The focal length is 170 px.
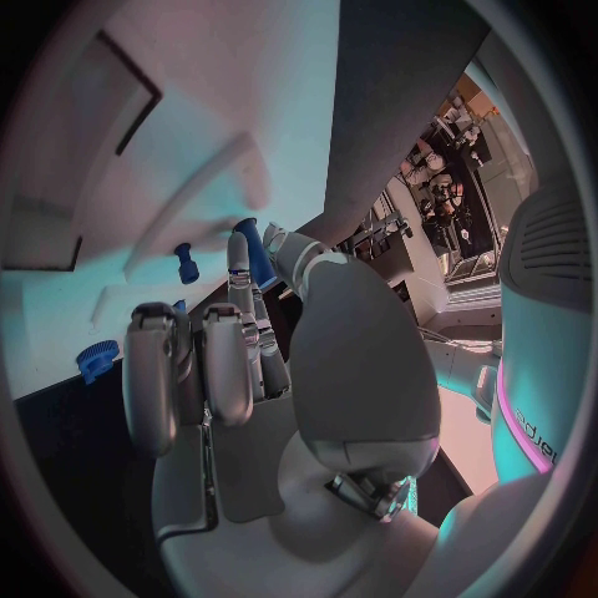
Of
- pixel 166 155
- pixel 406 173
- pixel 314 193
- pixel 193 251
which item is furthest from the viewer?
pixel 406 173

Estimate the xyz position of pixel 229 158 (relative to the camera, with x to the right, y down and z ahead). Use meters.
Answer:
(-0.031, -0.055, 0.068)

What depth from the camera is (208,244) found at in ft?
0.39

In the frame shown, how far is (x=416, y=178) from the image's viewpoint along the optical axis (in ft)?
5.66

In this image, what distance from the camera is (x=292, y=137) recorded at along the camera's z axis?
8.0 centimetres

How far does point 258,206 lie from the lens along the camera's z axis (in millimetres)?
118

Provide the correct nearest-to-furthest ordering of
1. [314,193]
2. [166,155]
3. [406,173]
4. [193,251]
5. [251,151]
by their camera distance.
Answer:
[166,155] < [251,151] < [193,251] < [314,193] < [406,173]

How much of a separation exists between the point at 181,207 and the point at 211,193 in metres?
0.02

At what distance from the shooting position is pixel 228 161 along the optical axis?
68 mm

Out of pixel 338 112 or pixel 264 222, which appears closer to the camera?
pixel 338 112

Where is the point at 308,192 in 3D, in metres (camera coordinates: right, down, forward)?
(0.014, -0.082, 0.150)

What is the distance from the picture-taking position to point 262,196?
111mm

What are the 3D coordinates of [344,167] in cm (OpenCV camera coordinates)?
(5.2, -10.8, 14.9)

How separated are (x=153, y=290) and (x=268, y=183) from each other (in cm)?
12.1

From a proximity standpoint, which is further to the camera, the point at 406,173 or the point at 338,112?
the point at 406,173

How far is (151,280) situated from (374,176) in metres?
0.28

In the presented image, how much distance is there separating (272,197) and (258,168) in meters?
0.04

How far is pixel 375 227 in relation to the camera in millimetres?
1263

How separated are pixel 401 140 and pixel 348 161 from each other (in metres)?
0.08

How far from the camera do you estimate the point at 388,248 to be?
4.293ft

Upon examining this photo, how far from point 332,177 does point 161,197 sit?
0.15 m

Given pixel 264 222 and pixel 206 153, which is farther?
pixel 264 222

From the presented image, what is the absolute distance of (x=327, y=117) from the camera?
7.8cm
